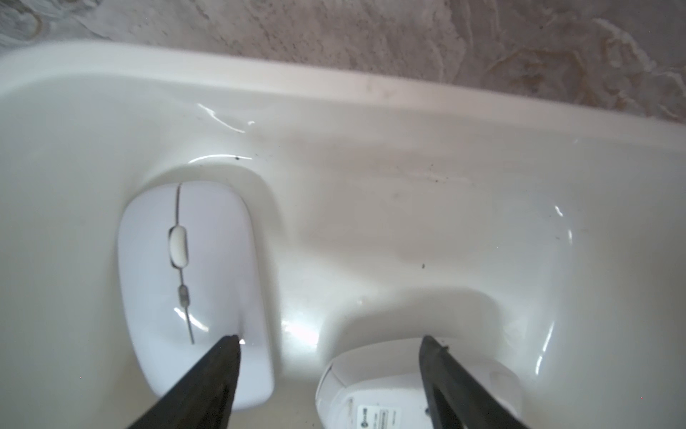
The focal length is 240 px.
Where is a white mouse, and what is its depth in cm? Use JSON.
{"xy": [205, 251], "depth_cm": 9.6}
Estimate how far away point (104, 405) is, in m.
0.100
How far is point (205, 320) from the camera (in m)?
0.099
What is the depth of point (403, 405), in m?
0.102
